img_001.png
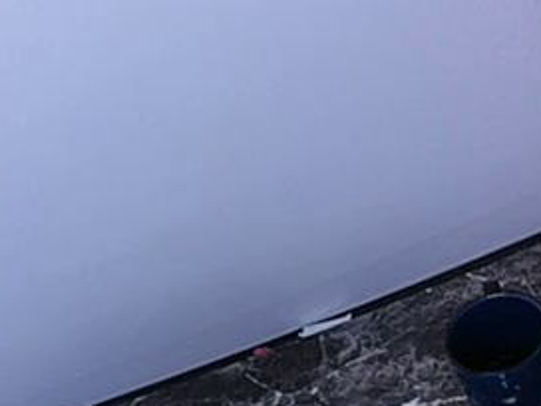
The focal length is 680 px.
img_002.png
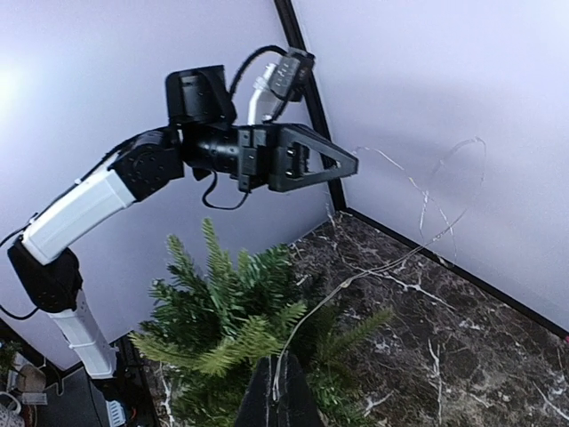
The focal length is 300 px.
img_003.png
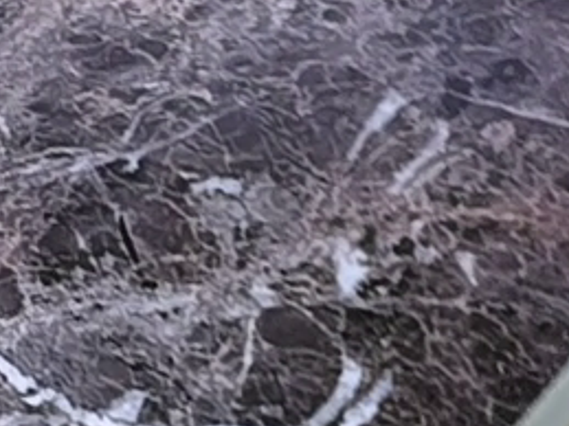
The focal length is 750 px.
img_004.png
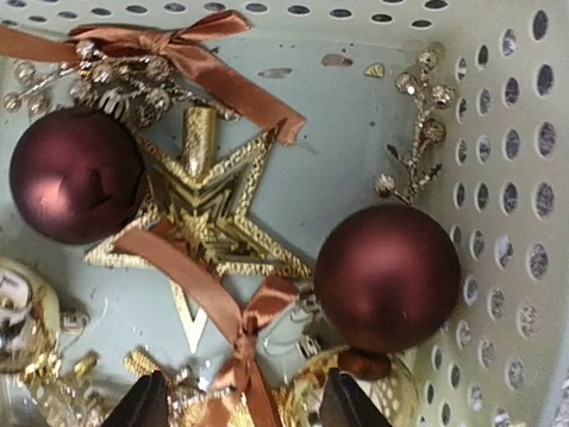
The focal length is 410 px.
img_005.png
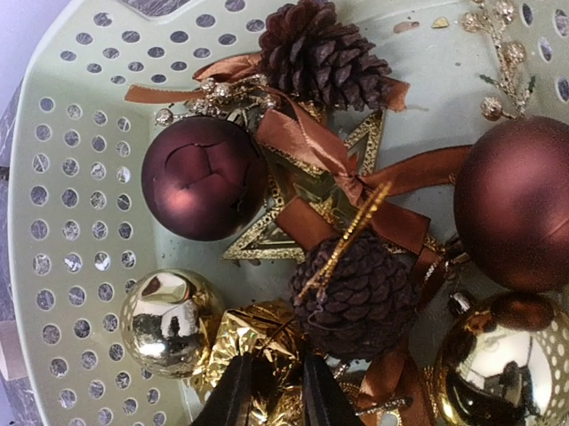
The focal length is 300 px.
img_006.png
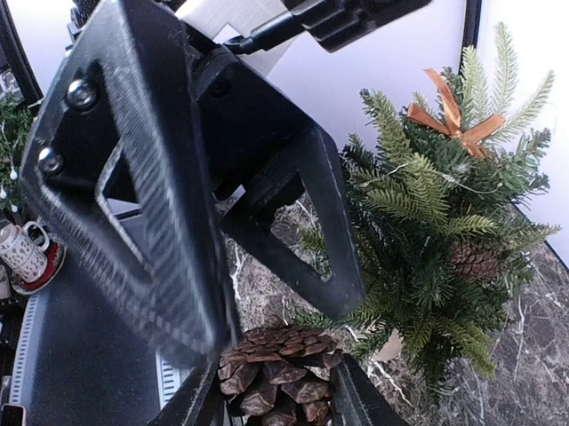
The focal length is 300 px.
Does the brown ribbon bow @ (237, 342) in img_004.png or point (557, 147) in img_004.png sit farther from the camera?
the brown ribbon bow @ (237, 342) in img_004.png
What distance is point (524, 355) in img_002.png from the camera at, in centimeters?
approximately 38.5 centimetres
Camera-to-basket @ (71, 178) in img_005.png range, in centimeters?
approximately 11.8 centimetres
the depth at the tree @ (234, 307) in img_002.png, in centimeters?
approximately 24.5 centimetres
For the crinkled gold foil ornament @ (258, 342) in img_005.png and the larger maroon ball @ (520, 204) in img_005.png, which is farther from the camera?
the crinkled gold foil ornament
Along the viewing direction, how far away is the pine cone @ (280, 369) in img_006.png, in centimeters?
approximately 7.9 centimetres
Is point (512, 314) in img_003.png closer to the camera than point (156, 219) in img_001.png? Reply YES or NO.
YES
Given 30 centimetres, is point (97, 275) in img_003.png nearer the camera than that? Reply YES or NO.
YES
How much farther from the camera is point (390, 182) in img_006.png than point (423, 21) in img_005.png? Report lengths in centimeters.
7.8 centimetres
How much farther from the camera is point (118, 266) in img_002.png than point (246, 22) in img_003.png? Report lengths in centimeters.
43.4 centimetres
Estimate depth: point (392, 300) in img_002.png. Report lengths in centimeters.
approximately 60.1 centimetres
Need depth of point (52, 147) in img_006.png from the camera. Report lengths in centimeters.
approximately 6.3 centimetres
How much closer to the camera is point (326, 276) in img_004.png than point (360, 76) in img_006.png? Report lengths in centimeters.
50.8 centimetres
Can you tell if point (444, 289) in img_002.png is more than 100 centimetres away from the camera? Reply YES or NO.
NO
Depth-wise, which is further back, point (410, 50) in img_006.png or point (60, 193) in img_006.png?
point (410, 50) in img_006.png
